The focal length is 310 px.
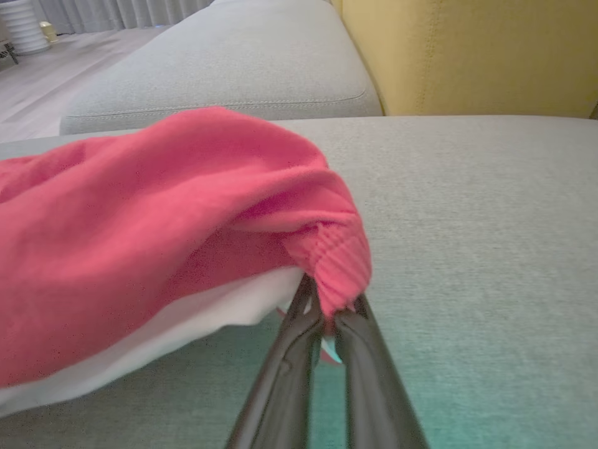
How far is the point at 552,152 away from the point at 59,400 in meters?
0.367

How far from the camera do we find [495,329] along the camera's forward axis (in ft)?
0.430

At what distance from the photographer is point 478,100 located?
42.6 cm

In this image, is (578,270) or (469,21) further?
(469,21)

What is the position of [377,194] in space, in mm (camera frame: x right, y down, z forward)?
(55, -21, 211)

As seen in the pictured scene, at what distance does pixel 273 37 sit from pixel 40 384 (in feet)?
2.426

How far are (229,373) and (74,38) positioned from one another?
13.280ft

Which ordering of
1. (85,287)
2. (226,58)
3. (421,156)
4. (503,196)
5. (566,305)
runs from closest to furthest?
(85,287) → (566,305) → (503,196) → (421,156) → (226,58)

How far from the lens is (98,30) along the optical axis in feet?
10.862

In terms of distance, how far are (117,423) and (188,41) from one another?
0.760 metres

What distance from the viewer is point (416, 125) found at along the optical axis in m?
0.311

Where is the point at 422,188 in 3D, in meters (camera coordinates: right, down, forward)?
(0.088, -0.026, 0.215)

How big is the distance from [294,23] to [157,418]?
92.0 cm

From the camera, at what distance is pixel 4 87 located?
6.609ft

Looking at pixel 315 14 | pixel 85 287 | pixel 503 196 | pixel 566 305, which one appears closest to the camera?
pixel 85 287

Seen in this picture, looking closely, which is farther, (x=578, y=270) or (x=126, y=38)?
(x=126, y=38)

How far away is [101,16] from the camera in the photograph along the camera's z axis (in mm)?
3245

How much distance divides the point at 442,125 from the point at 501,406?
0.272 meters

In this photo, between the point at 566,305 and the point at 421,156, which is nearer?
the point at 566,305

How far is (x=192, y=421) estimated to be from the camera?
4.59 inches

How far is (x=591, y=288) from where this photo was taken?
14.2cm

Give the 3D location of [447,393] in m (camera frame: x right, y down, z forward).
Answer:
(0.060, 0.068, 0.114)

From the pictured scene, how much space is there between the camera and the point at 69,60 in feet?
7.895
